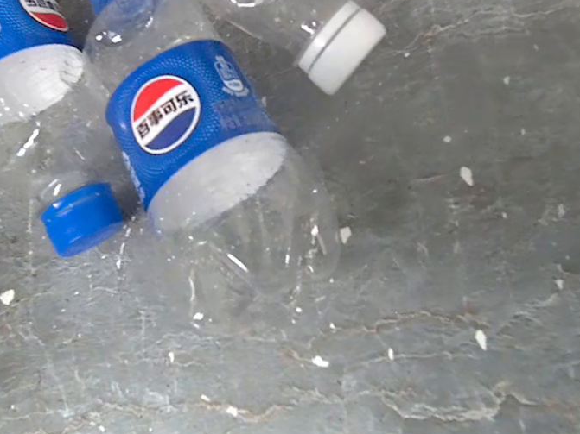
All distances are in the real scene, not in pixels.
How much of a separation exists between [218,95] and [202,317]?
0.305 feet

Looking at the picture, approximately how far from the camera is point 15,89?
0.686ft

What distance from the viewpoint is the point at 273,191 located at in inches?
8.12

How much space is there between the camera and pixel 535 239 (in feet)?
0.76

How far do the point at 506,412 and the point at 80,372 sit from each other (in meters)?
0.17

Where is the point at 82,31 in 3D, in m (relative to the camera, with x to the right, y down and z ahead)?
(-0.102, -0.085, 0.264)

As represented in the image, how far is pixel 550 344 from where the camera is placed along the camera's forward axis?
0.23 m

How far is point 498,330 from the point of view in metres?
0.23

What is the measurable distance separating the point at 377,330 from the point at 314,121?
82mm

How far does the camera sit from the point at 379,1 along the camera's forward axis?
0.810 feet

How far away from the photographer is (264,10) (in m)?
0.21

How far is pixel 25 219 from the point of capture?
0.854 ft

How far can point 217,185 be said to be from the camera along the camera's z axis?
7.52 inches

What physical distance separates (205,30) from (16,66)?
0.07 metres

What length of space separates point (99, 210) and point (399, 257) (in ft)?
0.39

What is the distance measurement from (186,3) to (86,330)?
0.456 feet

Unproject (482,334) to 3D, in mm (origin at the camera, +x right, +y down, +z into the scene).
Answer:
(67, 39, 232)

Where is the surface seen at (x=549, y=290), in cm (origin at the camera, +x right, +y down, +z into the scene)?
(9.0, 2.3, 23.1)
